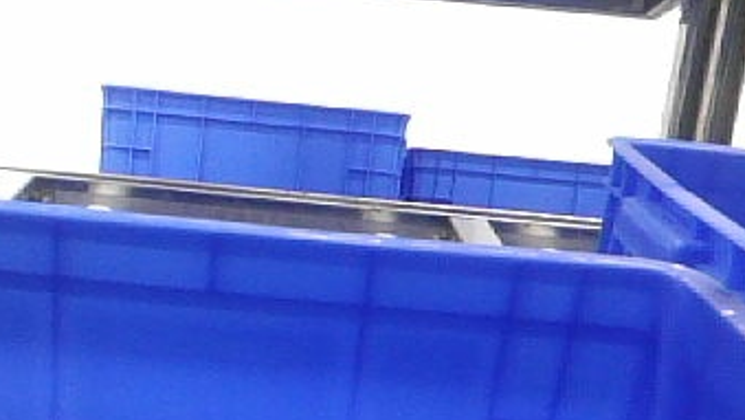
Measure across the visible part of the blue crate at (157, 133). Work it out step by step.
True size ≈ 42.1 cm
Opposite edges: (104, 128), (402, 157)
Apparent size = √((402 − 104)² + (157 − 128)²) = 299 px
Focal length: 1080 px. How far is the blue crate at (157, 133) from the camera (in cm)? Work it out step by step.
Distance = focal length × true size ÷ apparent size = 1080 × 42.1 ÷ 299 = 152.1 cm
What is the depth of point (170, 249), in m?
0.476
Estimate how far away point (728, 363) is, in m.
0.416
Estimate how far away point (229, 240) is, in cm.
47.4
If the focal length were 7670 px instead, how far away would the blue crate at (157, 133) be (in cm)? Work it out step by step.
Distance = focal length × true size ÷ apparent size = 7670 × 42.1 ÷ 299 = 1080.0 cm
